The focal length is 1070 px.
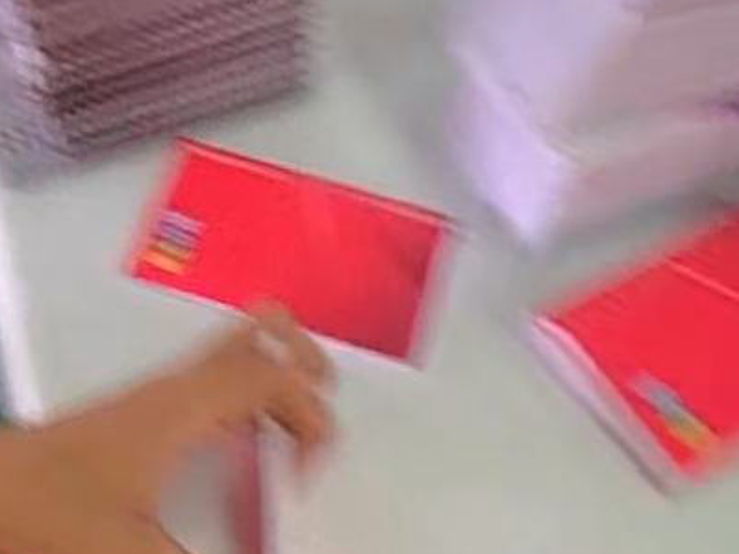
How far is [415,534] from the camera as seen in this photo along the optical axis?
414mm

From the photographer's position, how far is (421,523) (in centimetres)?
41.5

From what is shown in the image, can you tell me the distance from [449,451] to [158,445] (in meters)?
0.131

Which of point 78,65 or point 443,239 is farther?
point 443,239

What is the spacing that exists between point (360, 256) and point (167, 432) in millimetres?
149

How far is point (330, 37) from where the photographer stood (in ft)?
1.624

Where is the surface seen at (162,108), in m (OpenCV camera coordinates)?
(-0.092, -0.074, 0.465)

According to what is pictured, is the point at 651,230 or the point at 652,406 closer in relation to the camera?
the point at 652,406

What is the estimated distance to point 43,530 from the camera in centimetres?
33.5

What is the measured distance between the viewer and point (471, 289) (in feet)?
1.515

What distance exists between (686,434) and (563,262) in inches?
3.39

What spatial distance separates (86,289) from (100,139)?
68 millimetres

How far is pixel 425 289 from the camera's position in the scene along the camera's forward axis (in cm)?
46.2

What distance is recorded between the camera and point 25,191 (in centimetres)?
45.6

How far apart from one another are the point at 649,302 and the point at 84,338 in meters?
0.237

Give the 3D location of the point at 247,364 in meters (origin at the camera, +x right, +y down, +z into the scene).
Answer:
(-0.040, 0.029, 0.348)

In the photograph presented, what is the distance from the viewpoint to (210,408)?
0.345m

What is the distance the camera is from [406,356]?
447 millimetres

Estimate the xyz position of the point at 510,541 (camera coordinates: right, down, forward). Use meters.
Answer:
(0.052, 0.101, 0.418)
